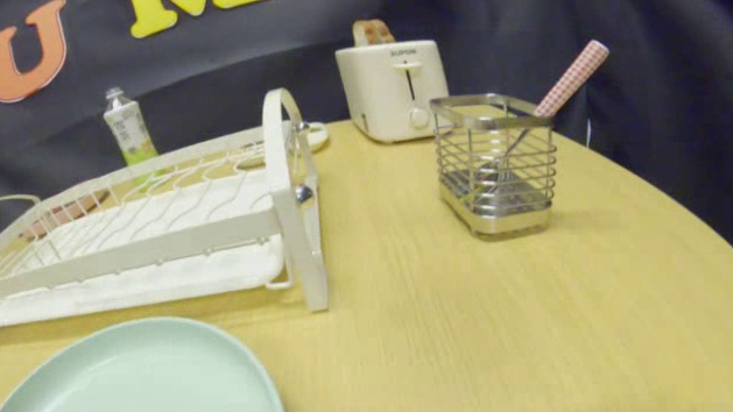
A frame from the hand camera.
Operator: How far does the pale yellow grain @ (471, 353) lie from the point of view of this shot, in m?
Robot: 0.182 m
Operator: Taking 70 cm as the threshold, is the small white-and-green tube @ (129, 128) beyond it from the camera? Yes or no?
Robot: no
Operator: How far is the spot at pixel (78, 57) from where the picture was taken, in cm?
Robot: 63.2 cm
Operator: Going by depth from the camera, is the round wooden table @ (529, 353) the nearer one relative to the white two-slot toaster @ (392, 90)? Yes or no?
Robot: yes
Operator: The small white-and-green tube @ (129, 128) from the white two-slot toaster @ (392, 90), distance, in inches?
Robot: 16.4 in
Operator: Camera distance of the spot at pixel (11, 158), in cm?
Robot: 66.2 cm
